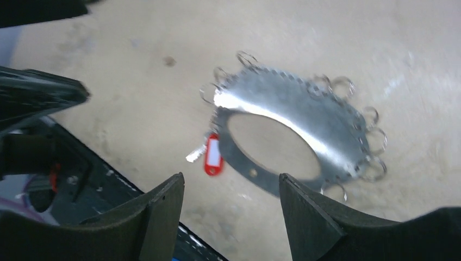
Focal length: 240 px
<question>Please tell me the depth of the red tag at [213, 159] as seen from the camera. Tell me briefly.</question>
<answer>The red tag at [213, 159] sits about 27.3 centimeters away.</answer>
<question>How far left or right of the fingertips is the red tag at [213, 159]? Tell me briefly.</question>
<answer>Looks like 2.0 centimeters to the left.</answer>
